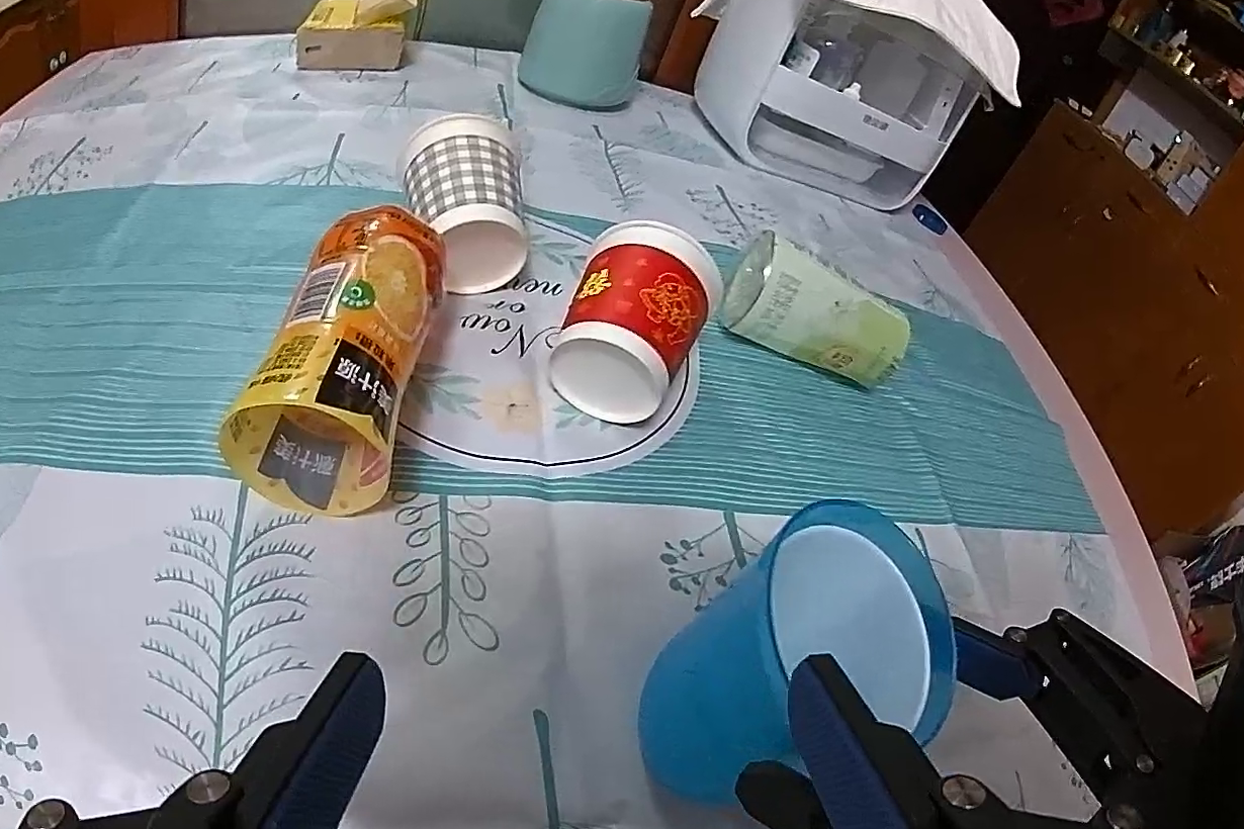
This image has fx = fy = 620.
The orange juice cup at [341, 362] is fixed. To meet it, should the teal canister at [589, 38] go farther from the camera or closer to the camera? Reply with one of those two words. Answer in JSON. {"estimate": "closer"}
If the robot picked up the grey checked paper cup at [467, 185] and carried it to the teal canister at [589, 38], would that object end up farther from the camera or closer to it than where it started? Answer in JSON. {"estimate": "farther"}
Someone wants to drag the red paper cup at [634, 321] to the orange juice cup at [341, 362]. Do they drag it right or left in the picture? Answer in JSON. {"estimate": "left"}
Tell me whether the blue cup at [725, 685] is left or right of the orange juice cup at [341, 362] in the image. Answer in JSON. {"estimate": "right"}
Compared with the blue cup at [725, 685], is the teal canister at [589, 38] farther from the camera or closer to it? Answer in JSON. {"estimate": "farther"}
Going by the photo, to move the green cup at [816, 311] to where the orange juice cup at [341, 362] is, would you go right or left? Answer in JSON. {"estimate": "left"}
